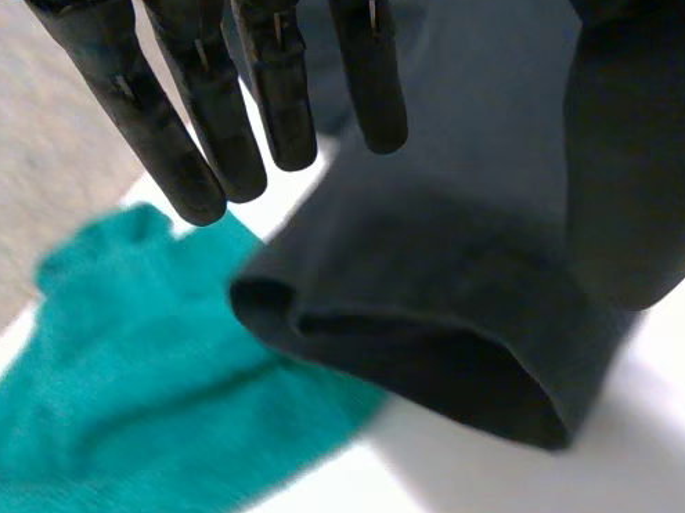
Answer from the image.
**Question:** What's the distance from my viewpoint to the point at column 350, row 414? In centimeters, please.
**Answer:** 23.0 centimeters.

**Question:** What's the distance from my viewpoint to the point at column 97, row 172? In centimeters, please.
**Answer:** 67.1 centimeters.

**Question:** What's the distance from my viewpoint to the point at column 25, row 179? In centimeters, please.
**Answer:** 63.5 centimeters.

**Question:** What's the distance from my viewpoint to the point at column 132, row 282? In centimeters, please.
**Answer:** 39.3 centimeters.

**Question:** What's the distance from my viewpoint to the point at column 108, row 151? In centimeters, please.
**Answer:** 67.1 centimeters.

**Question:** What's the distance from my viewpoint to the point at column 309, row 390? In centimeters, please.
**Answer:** 24.6 centimeters.

